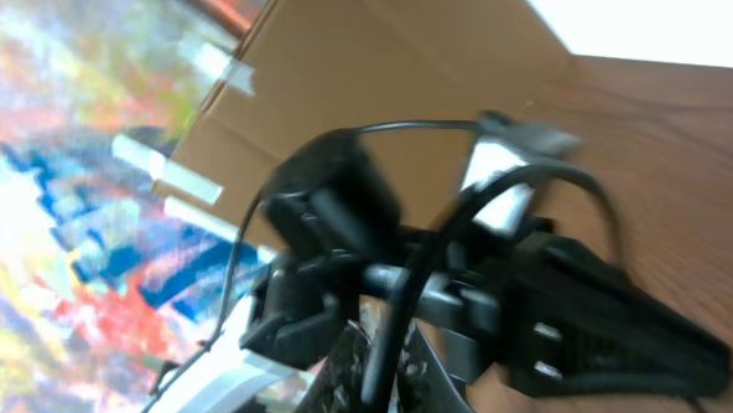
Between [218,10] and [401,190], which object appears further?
[401,190]

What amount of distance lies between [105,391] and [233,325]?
0.976 metres

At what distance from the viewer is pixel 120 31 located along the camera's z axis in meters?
0.755

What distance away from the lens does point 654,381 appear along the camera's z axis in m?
0.157

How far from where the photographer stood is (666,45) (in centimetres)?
68.1

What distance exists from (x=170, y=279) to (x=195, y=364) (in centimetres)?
69.7

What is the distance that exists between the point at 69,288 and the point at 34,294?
0.072m

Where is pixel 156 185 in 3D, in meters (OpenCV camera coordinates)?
(-0.453, -0.045, 0.873)

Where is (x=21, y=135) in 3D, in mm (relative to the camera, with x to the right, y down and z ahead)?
(-670, -137, 787)

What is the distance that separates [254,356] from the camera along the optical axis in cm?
27.1

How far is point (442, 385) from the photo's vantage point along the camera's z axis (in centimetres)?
6.4

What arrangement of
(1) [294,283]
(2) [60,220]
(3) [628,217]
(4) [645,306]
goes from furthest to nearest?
(2) [60,220] > (3) [628,217] > (1) [294,283] > (4) [645,306]

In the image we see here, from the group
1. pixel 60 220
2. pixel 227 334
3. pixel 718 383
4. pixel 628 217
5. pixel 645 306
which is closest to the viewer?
pixel 718 383

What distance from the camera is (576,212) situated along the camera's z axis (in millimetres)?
702

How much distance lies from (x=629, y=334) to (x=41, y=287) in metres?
1.107

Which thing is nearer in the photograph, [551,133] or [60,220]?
[551,133]

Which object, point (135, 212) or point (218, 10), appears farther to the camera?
point (135, 212)

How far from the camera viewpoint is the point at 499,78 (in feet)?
3.080

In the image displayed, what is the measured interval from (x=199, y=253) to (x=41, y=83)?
44.7cm

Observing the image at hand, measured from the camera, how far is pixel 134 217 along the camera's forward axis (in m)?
0.887

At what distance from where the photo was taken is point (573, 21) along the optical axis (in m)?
0.829

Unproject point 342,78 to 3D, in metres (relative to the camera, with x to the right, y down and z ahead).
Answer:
(-0.051, -0.273, 0.866)

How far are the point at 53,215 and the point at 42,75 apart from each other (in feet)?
0.927
